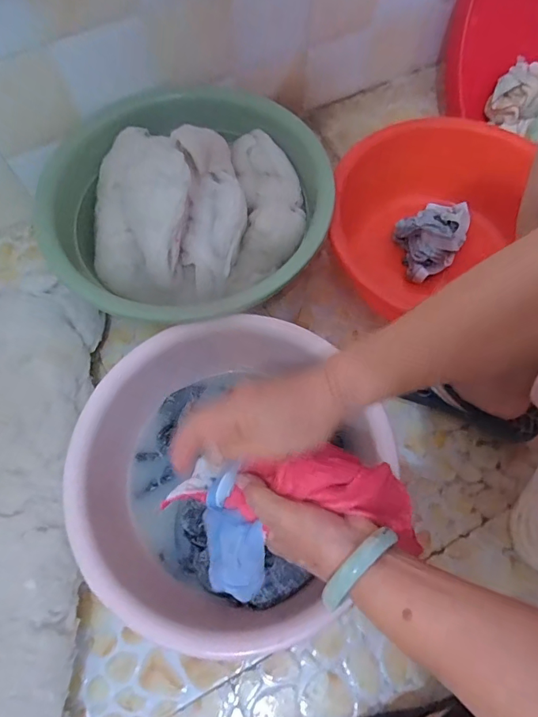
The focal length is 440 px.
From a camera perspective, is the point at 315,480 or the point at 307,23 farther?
the point at 307,23

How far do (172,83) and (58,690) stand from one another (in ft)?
2.884

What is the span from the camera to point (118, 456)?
0.628 m

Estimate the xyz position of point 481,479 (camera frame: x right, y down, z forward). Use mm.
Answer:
(323, 184, 668)

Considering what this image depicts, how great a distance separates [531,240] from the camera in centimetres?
30.3

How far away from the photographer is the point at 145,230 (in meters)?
0.653

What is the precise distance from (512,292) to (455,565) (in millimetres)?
485

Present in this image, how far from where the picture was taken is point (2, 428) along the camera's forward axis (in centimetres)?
60.9

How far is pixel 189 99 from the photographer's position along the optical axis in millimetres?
747

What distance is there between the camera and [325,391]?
0.343 m

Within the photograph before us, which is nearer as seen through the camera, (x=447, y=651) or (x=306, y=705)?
(x=447, y=651)

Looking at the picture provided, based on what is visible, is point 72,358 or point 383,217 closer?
point 72,358

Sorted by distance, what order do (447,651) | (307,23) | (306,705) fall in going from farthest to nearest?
(307,23), (306,705), (447,651)

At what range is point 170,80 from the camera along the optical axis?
2.368 feet

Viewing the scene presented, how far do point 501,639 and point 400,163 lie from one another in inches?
29.14

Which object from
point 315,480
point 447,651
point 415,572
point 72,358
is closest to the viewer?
point 447,651

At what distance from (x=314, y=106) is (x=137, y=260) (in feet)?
1.959

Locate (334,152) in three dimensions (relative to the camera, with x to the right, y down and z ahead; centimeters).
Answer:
(14.0, -44.3, 94.5)

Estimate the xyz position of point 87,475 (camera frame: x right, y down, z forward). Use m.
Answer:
(-0.230, 0.148, 0.559)

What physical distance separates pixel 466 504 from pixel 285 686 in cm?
35.5

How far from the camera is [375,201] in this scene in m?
0.848

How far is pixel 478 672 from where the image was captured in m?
0.266

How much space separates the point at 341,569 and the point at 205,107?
747mm
